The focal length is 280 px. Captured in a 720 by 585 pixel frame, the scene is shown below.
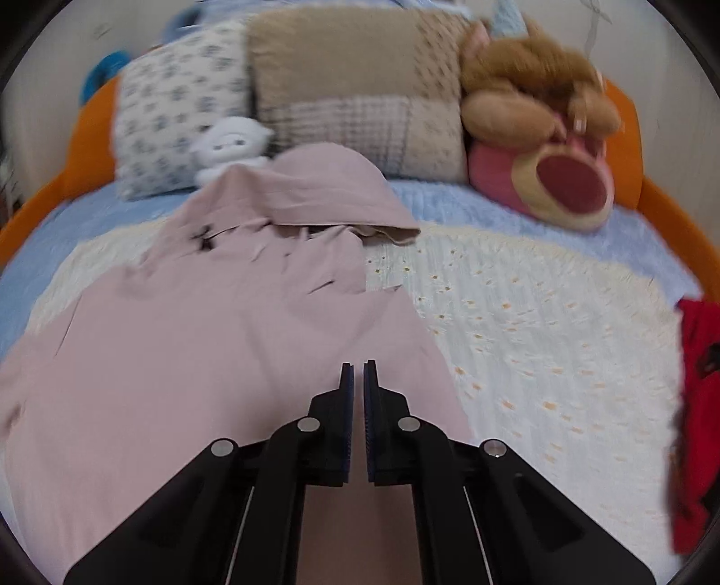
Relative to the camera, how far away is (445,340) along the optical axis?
240 millimetres

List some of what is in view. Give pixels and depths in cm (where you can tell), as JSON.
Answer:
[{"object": "jacket", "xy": [203, 351], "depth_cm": 19.3}, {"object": "white eyelet bedspread", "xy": [540, 342], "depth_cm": 23.1}, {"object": "orange headboard", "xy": [90, 135]}]

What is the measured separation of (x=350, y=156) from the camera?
35.0 centimetres

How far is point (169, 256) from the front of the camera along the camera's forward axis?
269mm

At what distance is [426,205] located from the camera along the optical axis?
0.42m

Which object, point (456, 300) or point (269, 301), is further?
point (456, 300)

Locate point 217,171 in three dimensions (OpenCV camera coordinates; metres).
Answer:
(-0.236, -0.212, 0.374)

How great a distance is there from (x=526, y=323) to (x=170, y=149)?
0.63 m

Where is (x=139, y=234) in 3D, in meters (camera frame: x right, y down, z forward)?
(-0.406, -0.121, 0.376)

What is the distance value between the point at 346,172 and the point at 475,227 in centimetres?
21.0

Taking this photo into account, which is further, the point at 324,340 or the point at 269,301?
the point at 269,301

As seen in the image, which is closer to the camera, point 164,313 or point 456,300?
point 164,313

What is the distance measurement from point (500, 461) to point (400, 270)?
10.16 inches

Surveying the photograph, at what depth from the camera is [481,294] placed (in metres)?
0.28

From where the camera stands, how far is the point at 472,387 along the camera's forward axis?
0.20 m

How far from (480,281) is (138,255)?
1.637ft

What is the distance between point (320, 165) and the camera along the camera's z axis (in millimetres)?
323

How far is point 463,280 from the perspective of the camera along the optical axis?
29.6cm
